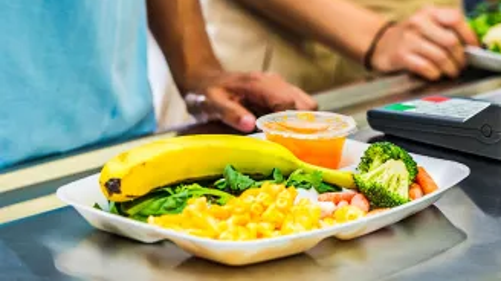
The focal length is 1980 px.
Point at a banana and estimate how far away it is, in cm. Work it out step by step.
Location: (199, 164)
Edges: (101, 173), (349, 173)
Apparent size = 349 - 101 = 248 px
Physical size: about 17.9 cm
Distance = focal length * physical size / apparent size = 1980 * 17.9 / 248 = 142.9 cm
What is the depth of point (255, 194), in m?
1.417
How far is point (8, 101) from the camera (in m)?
1.797
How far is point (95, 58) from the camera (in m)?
1.878
